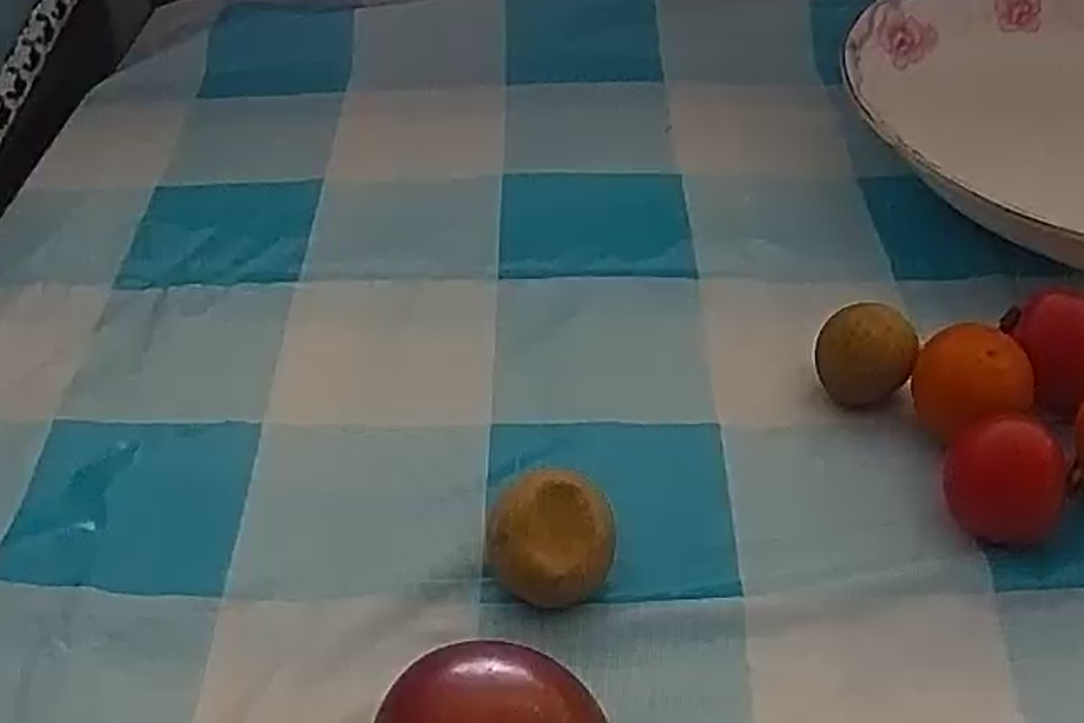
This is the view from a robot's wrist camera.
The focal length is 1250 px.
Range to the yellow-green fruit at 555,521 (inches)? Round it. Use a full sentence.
The camera is separated from the yellow-green fruit at 555,521 by 10 inches.
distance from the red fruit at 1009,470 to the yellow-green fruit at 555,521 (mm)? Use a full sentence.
In the real scene, the red fruit at 1009,470 and the yellow-green fruit at 555,521 are separated by 100 millimeters, point to point.
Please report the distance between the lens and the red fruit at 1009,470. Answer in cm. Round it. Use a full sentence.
Along the camera's viewing axis, the red fruit at 1009,470 is 24 centimeters out.
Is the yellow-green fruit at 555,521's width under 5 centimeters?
Yes.
